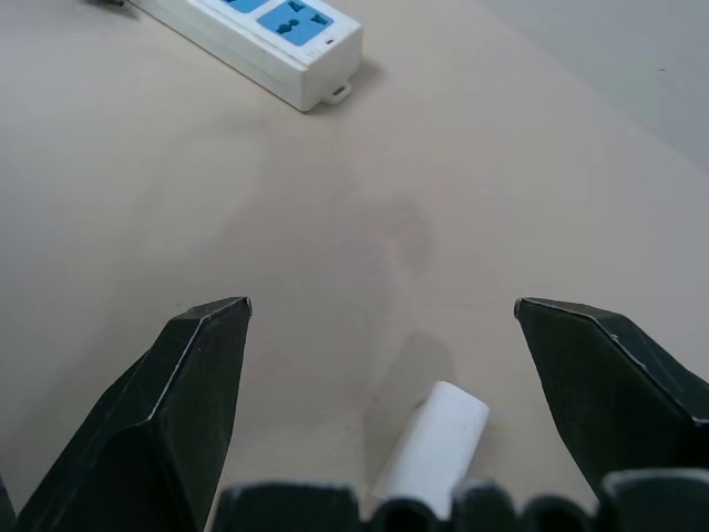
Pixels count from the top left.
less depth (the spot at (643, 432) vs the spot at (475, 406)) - The spot at (643, 432)
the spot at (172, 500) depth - 0.062 metres
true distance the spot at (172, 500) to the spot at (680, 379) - 0.075 metres
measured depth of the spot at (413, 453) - 0.154 metres
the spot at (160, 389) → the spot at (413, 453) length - 0.116 metres
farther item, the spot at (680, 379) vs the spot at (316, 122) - The spot at (316, 122)
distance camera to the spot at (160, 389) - 0.061 metres
